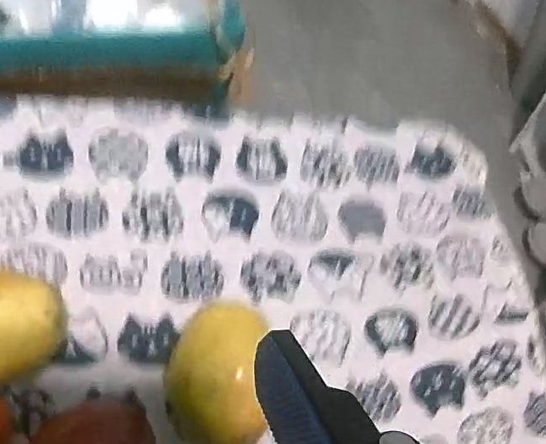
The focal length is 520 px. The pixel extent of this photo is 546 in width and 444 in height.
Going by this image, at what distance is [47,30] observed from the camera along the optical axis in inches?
18.93

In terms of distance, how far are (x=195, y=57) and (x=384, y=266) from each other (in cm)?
28.9

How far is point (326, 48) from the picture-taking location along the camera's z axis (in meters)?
1.210

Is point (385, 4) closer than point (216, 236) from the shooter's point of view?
No

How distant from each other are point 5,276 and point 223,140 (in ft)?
0.641

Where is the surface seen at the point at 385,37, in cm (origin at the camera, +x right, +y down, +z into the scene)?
(32.3, -47.2, 132.5)

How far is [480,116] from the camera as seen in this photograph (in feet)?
4.093

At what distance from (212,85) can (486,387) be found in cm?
40.7

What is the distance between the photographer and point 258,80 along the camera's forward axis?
1.072 metres

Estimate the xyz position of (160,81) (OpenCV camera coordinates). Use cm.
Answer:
(-11.3, -14.8, 52.8)

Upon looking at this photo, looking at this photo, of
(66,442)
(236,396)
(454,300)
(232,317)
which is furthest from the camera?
(454,300)

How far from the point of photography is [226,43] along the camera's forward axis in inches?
20.31

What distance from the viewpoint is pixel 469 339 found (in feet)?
1.145

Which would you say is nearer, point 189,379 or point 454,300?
point 189,379

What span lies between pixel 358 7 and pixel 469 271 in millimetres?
1195

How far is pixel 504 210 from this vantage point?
1065 mm

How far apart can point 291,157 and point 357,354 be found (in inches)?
5.94

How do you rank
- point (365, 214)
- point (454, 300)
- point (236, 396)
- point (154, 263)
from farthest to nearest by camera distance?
point (365, 214), point (454, 300), point (154, 263), point (236, 396)

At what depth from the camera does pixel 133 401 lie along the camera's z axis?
280mm

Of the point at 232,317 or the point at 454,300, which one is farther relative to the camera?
the point at 454,300

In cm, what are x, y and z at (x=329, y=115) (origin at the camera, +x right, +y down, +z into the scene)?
(12.3, -21.2, 106.5)

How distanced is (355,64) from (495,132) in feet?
1.299

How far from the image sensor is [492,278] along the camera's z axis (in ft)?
1.242
